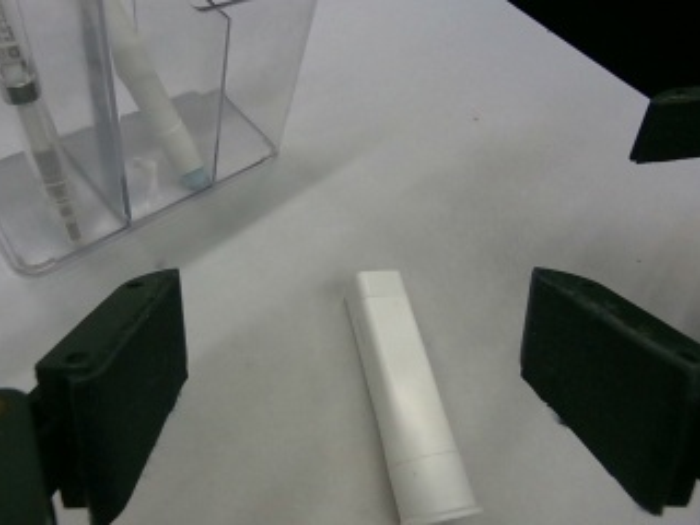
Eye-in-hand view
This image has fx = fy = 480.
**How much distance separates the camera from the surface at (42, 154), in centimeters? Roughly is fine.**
approximately 13 cm

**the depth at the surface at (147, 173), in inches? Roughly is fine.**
approximately 7 in

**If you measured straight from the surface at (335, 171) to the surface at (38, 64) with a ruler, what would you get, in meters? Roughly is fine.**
approximately 0.15 m

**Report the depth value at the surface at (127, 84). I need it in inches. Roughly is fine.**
approximately 5 in

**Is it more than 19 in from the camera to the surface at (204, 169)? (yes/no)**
no

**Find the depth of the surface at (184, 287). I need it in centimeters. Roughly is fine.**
approximately 18 cm

